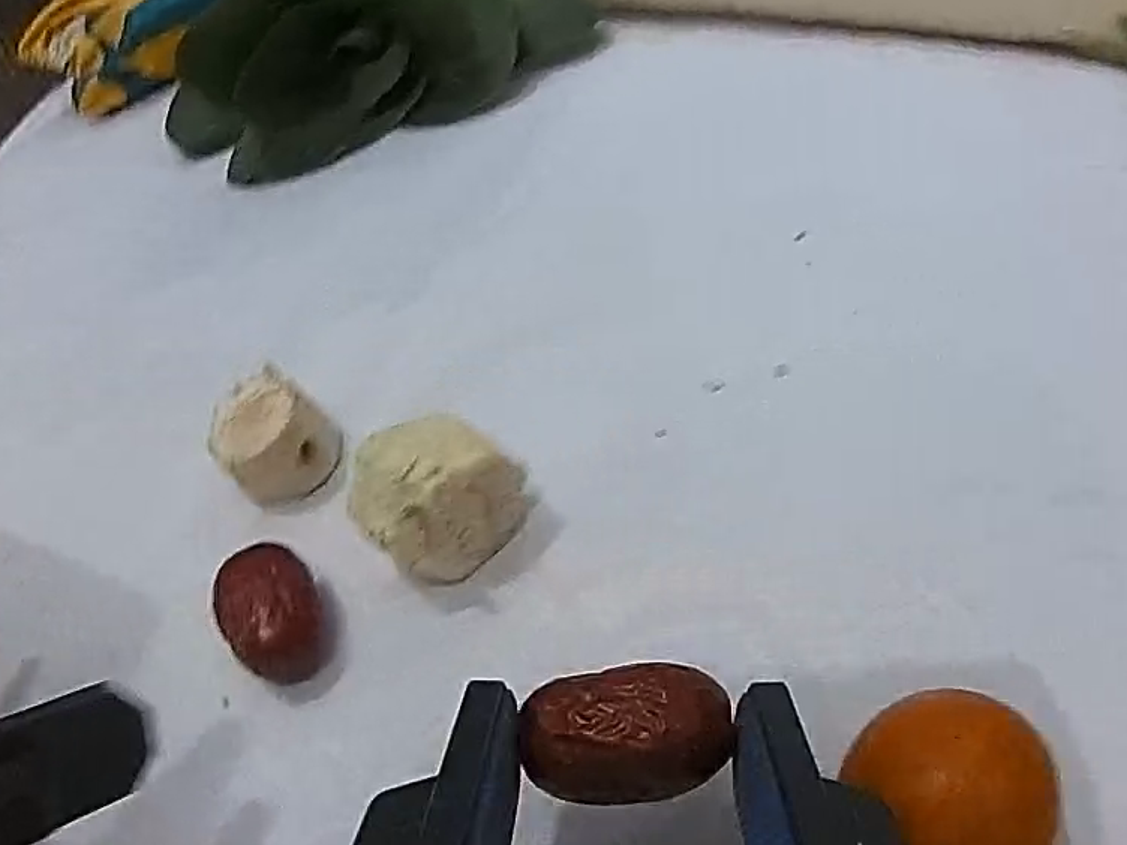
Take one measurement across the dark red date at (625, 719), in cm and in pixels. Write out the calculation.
Real size ≈ 1.9 cm
Edges: (620, 664), (634, 804)
Apparent size = √((634 − 620)² + (804 − 664)²) = 141 px
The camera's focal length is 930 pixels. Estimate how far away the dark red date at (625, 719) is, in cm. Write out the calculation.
Depth = focal length × real size ÷ apparent size = 930 × 1.9 ÷ 141 = 12.5 cm
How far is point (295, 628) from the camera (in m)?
0.162
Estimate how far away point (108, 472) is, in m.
0.223
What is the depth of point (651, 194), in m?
0.255
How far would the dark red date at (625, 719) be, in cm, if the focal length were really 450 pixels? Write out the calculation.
Depth = focal length × real size ÷ apparent size = 450 × 1.9 ÷ 141 = 6.1 cm
